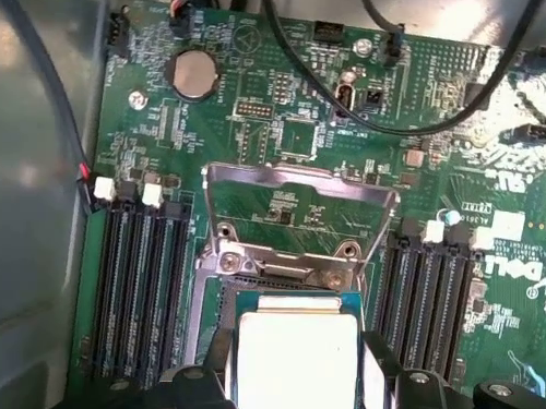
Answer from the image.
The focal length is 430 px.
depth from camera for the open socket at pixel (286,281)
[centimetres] Measured from the camera, the open socket at pixel (286,281) is 18.8 centimetres away.
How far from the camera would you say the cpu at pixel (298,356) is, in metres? Looking through the camera, the cpu at pixel (298,356) is about 0.137 metres away.
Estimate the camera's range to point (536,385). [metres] The z-distance from the camera to point (536,385) is 0.176 metres.
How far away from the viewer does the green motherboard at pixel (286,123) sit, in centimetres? From the lens, the green motherboard at pixel (286,123) is about 19.3 centimetres away.
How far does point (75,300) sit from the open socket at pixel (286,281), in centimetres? The segment joining the open socket at pixel (286,281) and point (75,300) has a length of 9.8 centimetres.
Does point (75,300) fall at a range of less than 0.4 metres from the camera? Yes.
